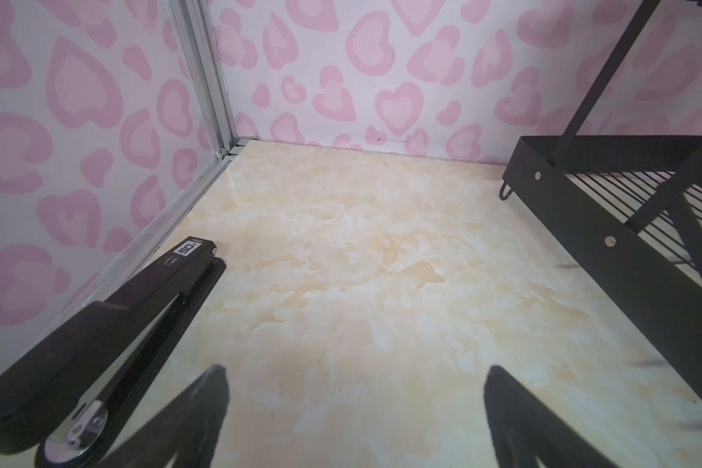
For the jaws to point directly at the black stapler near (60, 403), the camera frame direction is down.
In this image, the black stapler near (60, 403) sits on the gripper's left.
